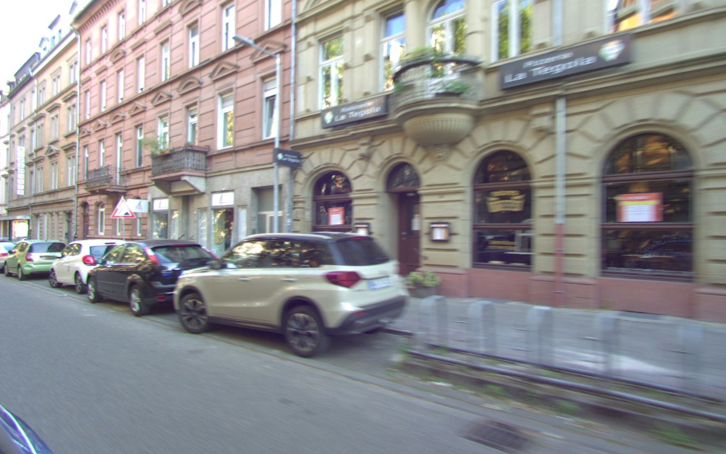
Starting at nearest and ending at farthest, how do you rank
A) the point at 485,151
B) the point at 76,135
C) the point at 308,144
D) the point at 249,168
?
the point at 485,151, the point at 308,144, the point at 249,168, the point at 76,135

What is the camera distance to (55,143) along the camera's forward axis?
30979 mm

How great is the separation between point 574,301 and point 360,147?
6.50m

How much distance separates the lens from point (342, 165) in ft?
39.9

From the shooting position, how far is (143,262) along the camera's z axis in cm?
934

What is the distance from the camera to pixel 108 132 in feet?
80.3

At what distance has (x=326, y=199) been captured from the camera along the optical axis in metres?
13.2

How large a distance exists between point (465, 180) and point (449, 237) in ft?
4.43

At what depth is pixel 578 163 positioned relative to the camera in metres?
8.15

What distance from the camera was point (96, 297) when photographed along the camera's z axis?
32.6 feet

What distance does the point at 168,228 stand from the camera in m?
21.3

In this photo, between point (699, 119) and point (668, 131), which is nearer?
point (699, 119)

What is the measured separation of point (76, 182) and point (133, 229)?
9.43m

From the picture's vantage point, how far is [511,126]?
9.00 metres

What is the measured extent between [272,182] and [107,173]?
15661 millimetres

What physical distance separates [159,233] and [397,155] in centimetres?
1455

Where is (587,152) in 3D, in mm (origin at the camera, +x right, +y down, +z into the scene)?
(4277, -1373, 8057)

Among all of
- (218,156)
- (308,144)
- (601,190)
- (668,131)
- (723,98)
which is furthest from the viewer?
(218,156)

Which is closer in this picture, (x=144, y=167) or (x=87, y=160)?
(x=144, y=167)

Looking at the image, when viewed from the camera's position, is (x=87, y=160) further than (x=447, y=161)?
Yes

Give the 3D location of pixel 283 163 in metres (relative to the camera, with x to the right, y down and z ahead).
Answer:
(-2.41, -1.88, 12.75)

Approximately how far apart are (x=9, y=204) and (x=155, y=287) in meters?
45.2

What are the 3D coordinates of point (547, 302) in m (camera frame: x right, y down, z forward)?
(3.67, 1.45, 8.44)
